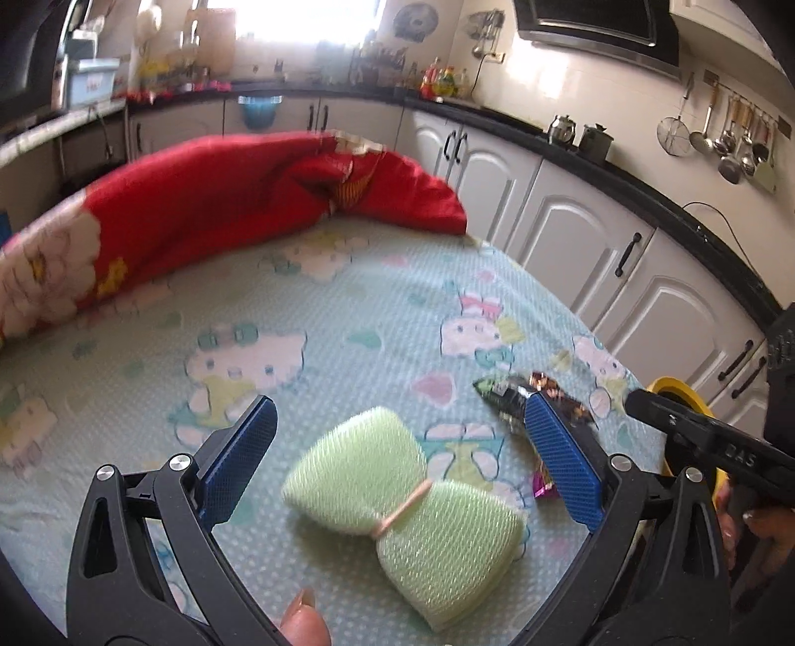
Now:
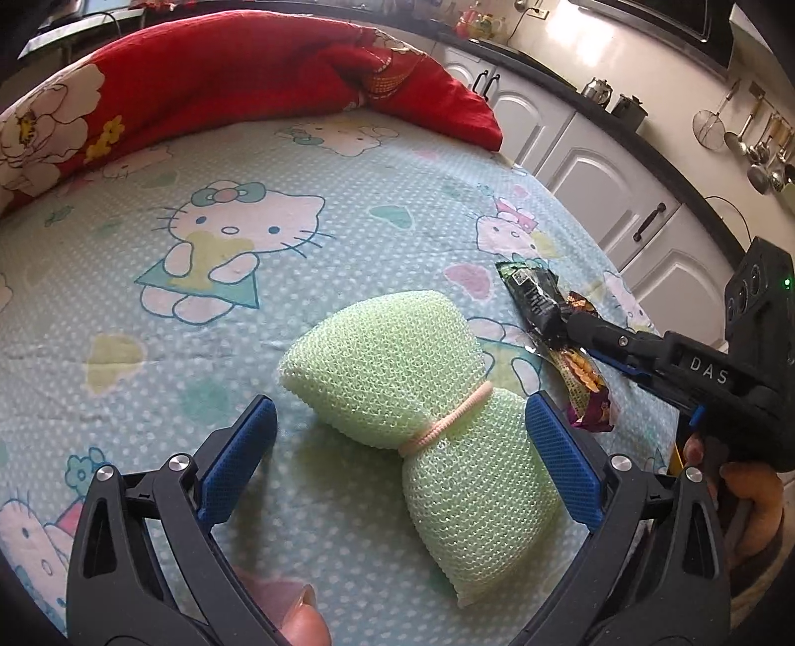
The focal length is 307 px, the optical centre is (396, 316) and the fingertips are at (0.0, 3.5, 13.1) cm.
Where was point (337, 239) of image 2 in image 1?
[320, 372]
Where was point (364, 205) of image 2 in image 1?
[340, 334]
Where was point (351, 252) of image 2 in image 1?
[332, 383]
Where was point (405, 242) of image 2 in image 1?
[376, 364]
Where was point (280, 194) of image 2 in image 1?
[270, 333]
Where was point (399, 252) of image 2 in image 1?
[371, 376]
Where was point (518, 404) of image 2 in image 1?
[454, 492]
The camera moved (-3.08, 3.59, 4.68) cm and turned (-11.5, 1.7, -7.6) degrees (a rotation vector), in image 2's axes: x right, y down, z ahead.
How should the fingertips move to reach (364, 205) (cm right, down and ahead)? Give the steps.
Same point in image 1: (340, 334)
Lens distortion: too large to triangulate
Depth by eye ≈ 20.6 cm
Right of the camera ≈ -2.3 cm
Down from the camera ≈ -7.8 cm
Offset = (right, down, depth) - fingertips = (-2.3, -7.8, 20.6) - (0.0, 3.5, 13.1) = (-2.3, -11.3, 7.5) cm
Between the fingers? no
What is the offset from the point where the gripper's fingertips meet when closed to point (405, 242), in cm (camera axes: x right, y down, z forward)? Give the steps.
Same point in image 1: (376, 364)
Lens distortion: small
With the camera's turn undone = (376, 364) rotated by (11.5, -1.7, 7.6) degrees = (365, 299)
Parallax in y = 299 - 242 = 57 px
Pixels from centre = 299 - 316 = -17 px
Depth = (focal length · move down - pixels from centre · move ahead) / parallax = (307 · 3.59 - (-17) · 4.68) / 57 = (1102.13 - (-79.56)) / 57 = 1181.69 / 57 = 20.7 cm
Right of the camera = (x - centre x) · depth / focal length = (405 - 396) · 20.7 / 307 = 0.6 cm
Down from the camera = (y - centre y) · depth / focal length = (242 - 316) · 20.7 / 307 = -5.0 cm
Offset = (right, down, depth) - fingertips = (0.6, -5.0, 20.7) - (0.0, 3.5, 13.1) = (0.6, -8.5, 7.6) cm
Between the fingers? no
